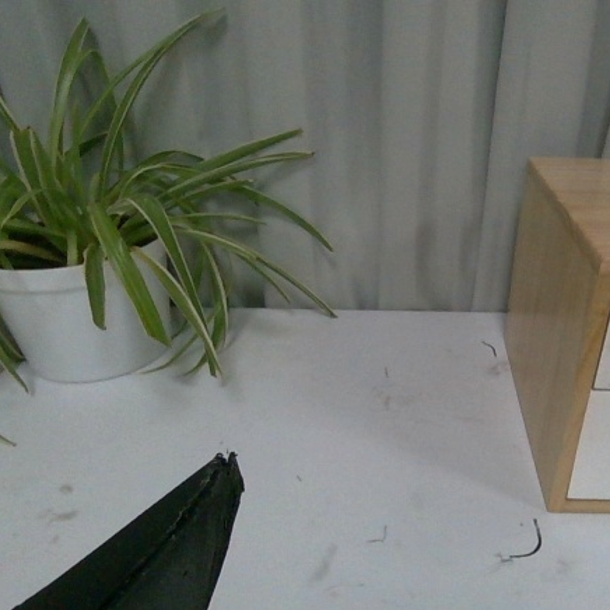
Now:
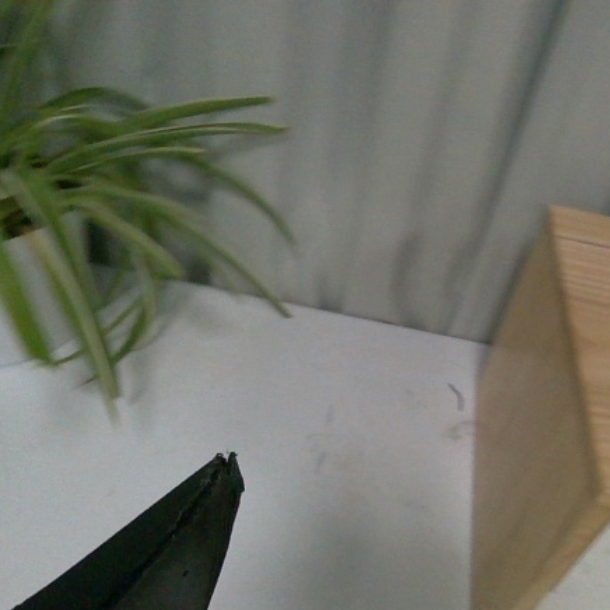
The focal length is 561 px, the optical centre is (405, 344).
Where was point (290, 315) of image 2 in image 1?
[335, 315]
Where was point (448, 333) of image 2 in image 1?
[471, 309]
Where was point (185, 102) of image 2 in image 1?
[233, 149]
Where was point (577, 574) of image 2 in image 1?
[606, 358]
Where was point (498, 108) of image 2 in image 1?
[473, 99]
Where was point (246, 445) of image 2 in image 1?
[324, 401]
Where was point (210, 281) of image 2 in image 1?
[264, 303]
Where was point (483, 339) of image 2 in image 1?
[501, 308]
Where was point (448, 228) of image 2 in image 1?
[453, 208]
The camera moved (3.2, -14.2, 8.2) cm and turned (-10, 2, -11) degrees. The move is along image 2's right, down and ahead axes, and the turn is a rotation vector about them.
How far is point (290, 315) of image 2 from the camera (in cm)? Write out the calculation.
Match in image 1: (335, 315)
Lens distortion: small
Corrected for the turn = (335, 315) rotated by (10, -2, 11) degrees = (330, 200)
Shift in y = 200 - 315 = -115 px
Pixels from centre = 200 - 344 = -144 px
Depth = (focal length × move down - pixels from centre × move ahead) / shift = (561 × (-14.2) - (-144) × 8.2) / (-115) = (-7966.2 - (-1180.8)) / (-115) = -6785.4 / (-115) = 59.0 cm
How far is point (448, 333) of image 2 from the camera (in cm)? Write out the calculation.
Match in image 1: (471, 309)
Lens distortion: small
Corrected for the turn = (471, 309) rotated by (10, -2, 11) degrees = (468, 221)
Shift in y = 221 - 333 = -112 px
Pixels from centre = 221 - 344 = -123 px
Depth = (focal length × move down - pixels from centre × move ahead) / shift = (561 × (-14.2) - (-123) × 8.2) / (-112) = (-7966.2 - (-1008.6)) / (-112) = -6957.6 / (-112) = 62.1 cm
